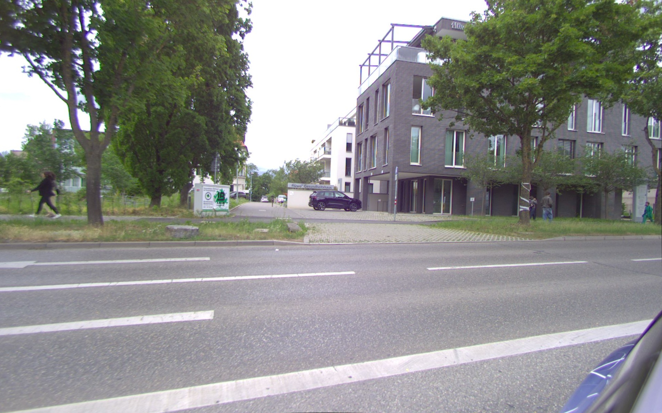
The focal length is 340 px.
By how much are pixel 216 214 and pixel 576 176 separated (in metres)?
24.8

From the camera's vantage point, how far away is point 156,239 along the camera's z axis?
27.3ft

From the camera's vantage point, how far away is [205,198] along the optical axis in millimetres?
15494

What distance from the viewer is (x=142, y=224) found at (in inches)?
427

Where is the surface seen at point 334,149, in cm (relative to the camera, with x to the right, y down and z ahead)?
(100, -624, 4211)

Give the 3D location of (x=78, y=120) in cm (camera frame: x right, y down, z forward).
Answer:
(-677, -216, 936)

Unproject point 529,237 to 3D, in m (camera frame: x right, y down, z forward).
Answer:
(7.10, 1.18, 11.96)

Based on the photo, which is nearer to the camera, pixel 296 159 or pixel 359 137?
pixel 359 137

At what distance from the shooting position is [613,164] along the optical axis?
911 inches

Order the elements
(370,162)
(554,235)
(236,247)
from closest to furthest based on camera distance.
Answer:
(236,247) → (554,235) → (370,162)

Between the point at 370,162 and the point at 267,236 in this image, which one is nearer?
the point at 267,236

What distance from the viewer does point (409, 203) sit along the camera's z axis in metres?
29.6

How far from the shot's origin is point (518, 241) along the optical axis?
10.9 metres

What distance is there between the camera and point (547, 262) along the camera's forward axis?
771 cm

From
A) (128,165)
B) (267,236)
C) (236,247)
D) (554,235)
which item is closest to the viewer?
(236,247)

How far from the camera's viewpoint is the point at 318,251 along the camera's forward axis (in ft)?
27.0

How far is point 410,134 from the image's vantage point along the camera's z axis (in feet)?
78.8

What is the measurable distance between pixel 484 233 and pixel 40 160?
2883cm

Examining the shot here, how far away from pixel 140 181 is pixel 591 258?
17.2 metres

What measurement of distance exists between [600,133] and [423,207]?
1528cm

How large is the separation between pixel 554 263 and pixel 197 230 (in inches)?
358

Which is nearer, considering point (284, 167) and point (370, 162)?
point (370, 162)

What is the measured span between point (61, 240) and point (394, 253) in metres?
7.80
